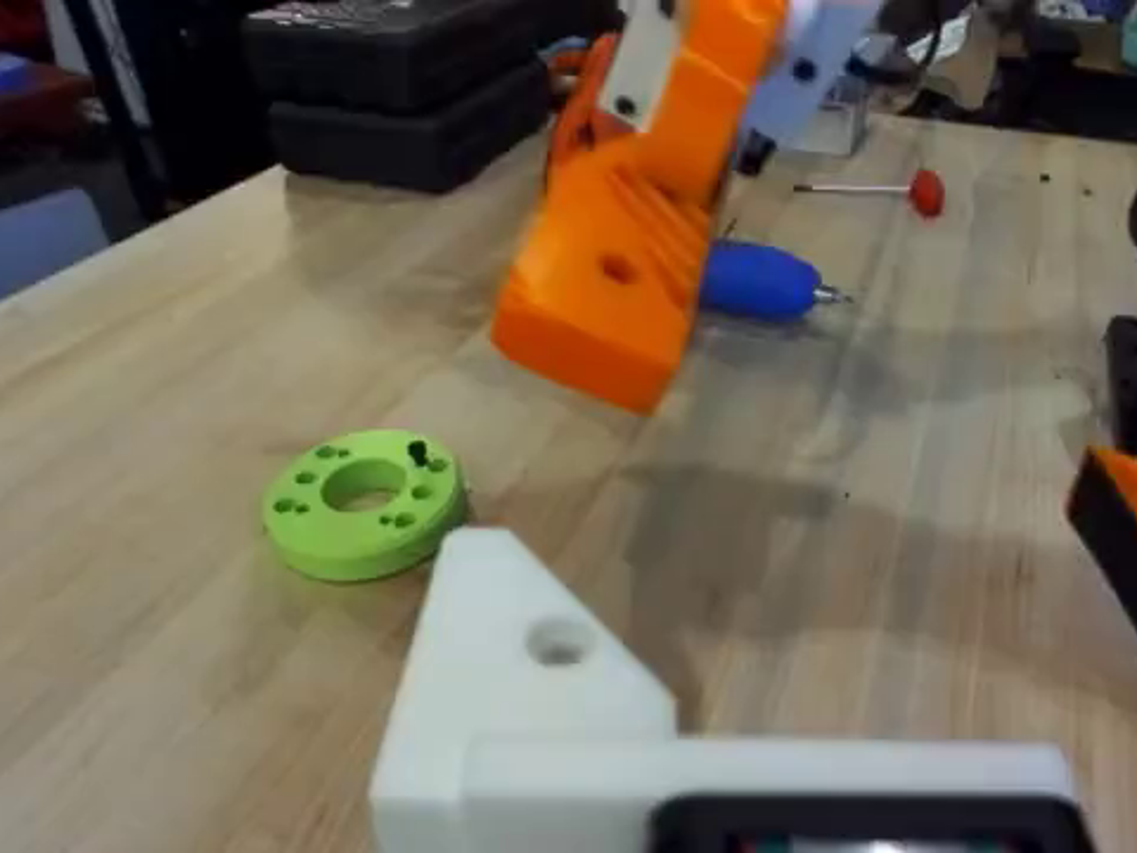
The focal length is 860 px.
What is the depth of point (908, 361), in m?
0.53
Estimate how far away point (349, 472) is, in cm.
41.4
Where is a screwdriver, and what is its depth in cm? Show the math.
Position in the image: (761, 285)
Endpoints: (770, 320), (784, 253)
Apparent span = √((784 − 770)² + (320 − 253)²) = 68 px
Physical span ≈ 4.3 cm
Distance = focal length × physical span / apparent span = 860 × 4.3 / 68 = 54.4 cm
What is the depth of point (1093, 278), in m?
0.63
